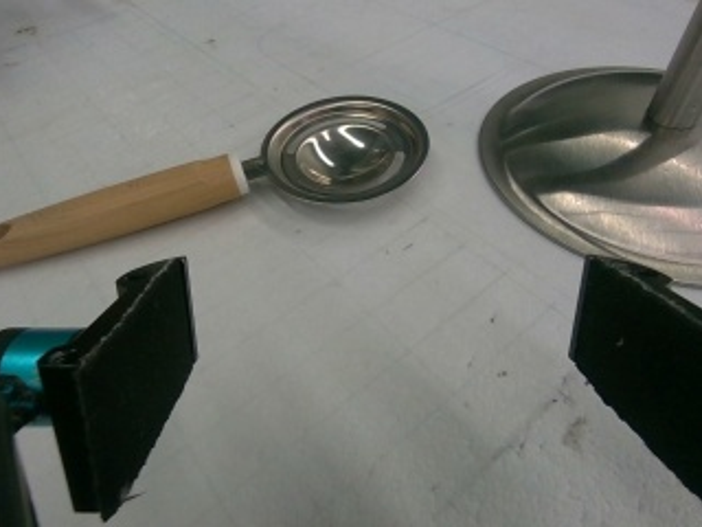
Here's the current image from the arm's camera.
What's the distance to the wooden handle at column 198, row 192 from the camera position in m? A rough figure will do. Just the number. 0.19
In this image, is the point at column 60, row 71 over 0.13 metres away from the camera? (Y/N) Y
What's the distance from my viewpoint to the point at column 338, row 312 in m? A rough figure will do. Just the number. 0.16
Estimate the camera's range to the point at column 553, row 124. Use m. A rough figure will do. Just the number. 0.22
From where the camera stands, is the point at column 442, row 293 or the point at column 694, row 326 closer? point at column 694, row 326
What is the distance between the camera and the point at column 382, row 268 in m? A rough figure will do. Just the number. 0.18
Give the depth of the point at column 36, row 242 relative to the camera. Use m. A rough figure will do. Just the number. 0.18
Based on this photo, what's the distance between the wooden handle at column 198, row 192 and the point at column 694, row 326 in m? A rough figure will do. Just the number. 0.17
